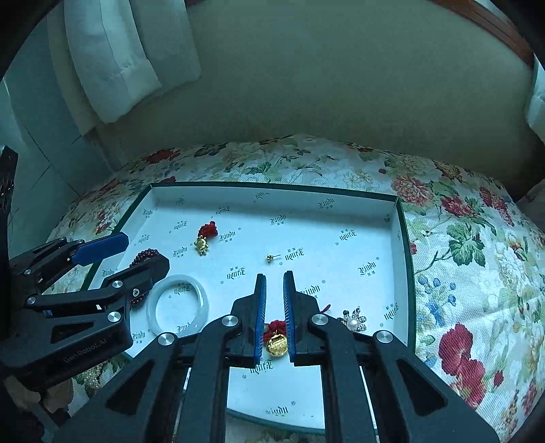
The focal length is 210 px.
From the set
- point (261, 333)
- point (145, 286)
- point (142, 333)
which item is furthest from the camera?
point (142, 333)

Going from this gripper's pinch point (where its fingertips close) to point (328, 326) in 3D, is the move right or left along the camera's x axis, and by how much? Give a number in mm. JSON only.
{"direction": "right", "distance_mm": 20}

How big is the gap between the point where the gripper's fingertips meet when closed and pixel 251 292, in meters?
0.063

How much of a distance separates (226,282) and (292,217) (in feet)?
0.330

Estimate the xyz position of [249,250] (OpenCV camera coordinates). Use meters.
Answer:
(-0.026, 0.024, 0.213)

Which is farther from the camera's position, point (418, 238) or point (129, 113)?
point (129, 113)

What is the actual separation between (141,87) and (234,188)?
271 mm

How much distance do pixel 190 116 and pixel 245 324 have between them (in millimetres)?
507

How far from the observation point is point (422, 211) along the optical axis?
0.233 m

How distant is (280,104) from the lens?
0.384 meters

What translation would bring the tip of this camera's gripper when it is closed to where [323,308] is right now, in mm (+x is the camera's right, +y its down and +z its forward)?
(40, 32, 36)

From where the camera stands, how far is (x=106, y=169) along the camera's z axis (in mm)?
574

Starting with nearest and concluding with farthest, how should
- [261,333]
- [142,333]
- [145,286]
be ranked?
[261,333], [145,286], [142,333]

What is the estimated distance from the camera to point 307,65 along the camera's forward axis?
0.311 meters

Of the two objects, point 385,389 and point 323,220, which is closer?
point 385,389

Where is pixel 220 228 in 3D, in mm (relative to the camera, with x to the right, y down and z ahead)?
(-63, 1, 238)

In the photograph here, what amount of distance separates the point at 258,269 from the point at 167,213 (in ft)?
0.552

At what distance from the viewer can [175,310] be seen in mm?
177

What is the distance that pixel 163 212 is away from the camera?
27.4cm

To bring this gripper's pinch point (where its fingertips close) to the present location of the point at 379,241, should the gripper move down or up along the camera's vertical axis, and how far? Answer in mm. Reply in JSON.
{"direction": "up", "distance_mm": 22}

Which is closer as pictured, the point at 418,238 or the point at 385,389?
the point at 385,389

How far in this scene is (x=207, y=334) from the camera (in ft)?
0.226

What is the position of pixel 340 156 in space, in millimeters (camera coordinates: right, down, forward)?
(105, -116, 311)

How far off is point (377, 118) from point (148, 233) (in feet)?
1.538

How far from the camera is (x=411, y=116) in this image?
1.065 feet

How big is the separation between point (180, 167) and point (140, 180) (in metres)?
0.106

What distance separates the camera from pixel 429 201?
0.249 metres
